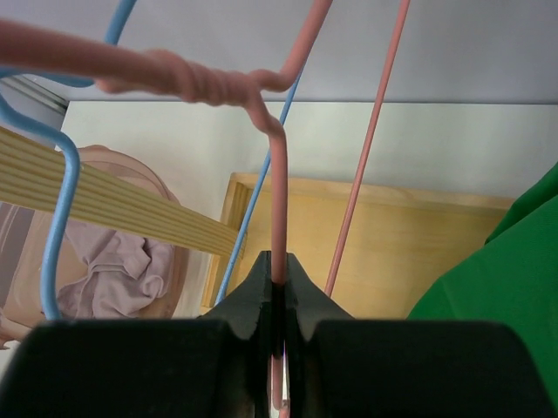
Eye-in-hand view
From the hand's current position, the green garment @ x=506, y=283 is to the right.
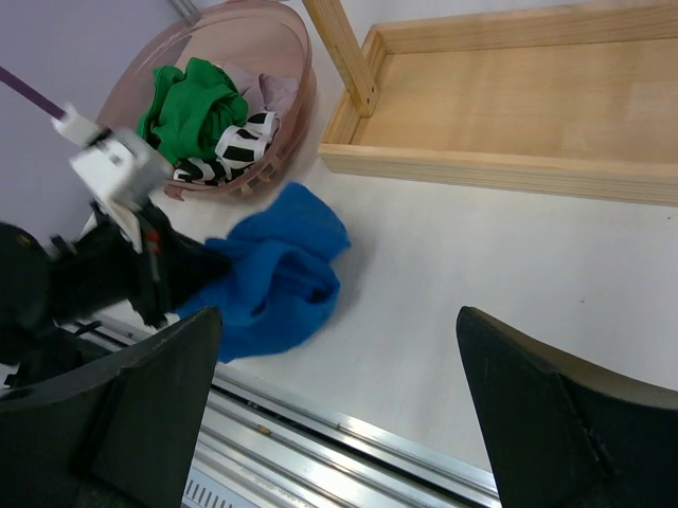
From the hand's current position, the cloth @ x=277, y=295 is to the left.
